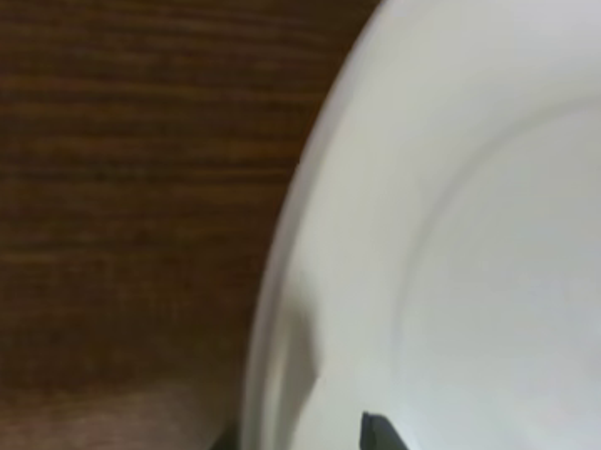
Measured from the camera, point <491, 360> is 11.7 cm away.
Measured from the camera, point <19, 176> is 9.9 cm away.
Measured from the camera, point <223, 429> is 11.2 cm away.
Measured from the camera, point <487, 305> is 11.5 cm away.
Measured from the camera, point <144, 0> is 10.5 cm away.
